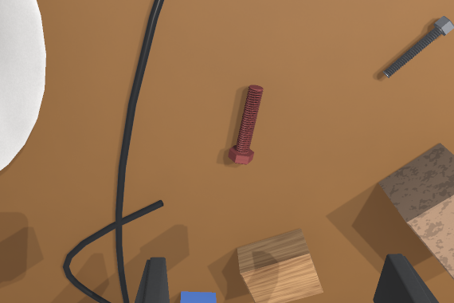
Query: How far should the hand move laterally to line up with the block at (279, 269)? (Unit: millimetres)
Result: Should be 21 millimetres right.
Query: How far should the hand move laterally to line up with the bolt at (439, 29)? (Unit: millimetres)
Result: Should be 88 millimetres right.
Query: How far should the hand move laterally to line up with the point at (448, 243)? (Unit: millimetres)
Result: Should be 107 millimetres right.
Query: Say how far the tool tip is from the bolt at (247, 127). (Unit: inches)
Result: I estimate 3.7 inches.
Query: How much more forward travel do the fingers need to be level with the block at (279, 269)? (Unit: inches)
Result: 2.8 inches from the fingertips.
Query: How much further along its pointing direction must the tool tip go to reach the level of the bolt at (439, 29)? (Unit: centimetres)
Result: Still 9.6 centimetres.
